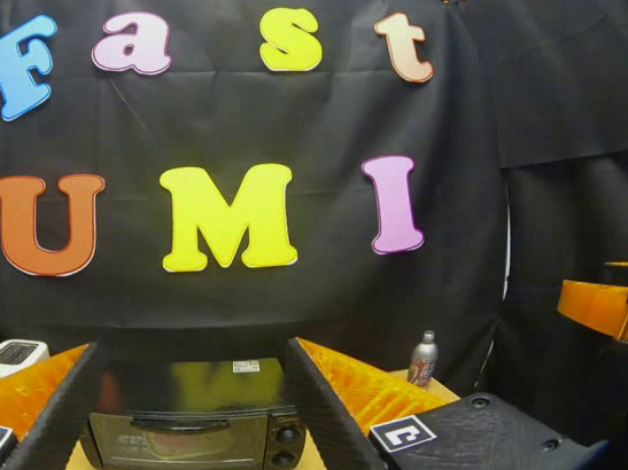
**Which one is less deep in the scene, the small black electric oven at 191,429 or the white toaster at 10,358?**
small black electric oven

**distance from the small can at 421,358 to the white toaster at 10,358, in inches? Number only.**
33.5

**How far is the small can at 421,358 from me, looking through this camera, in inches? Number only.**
28.5

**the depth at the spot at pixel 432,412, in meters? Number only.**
0.090

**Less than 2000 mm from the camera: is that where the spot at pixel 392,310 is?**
yes

